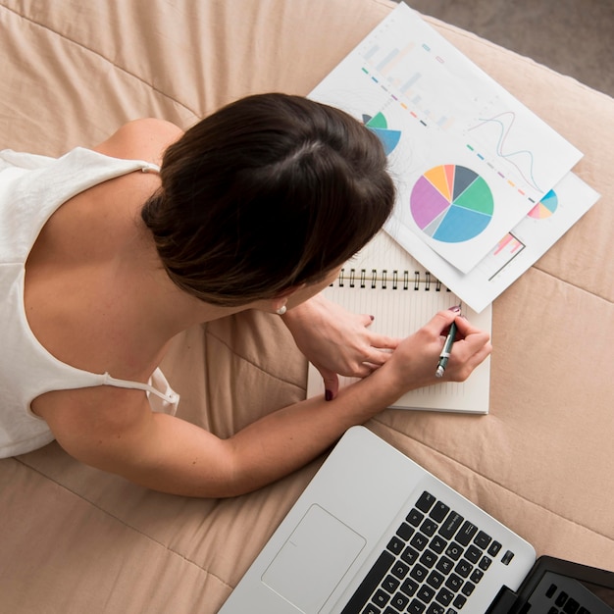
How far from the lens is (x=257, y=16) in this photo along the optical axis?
1.08 m

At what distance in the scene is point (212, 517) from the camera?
3.15 ft

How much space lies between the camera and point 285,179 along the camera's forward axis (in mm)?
596

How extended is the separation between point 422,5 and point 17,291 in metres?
1.27

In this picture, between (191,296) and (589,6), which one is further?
(589,6)

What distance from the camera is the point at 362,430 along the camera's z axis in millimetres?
950

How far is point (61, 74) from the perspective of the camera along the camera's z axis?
1073 millimetres

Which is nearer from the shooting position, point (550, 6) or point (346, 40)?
point (346, 40)

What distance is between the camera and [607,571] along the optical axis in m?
0.85

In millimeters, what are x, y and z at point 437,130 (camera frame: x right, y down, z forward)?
(187, -251, 1032)

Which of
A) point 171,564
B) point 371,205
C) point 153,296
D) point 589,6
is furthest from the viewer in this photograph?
point 589,6

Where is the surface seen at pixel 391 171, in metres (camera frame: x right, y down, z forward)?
(0.12, -0.19, 1.00)

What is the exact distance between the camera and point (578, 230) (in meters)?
0.99

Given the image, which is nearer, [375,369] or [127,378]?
[127,378]

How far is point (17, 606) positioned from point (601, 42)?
160 cm

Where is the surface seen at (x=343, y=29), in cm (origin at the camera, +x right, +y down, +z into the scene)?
(5, -41, 107)

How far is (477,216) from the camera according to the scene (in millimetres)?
1008

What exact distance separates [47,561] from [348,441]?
0.42 metres

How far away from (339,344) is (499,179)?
1.07ft

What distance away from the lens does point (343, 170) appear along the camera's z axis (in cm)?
62

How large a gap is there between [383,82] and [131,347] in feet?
1.79

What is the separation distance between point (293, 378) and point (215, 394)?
0.37 feet

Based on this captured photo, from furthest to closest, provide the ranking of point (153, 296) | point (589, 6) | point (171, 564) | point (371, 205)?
point (589, 6)
point (171, 564)
point (153, 296)
point (371, 205)
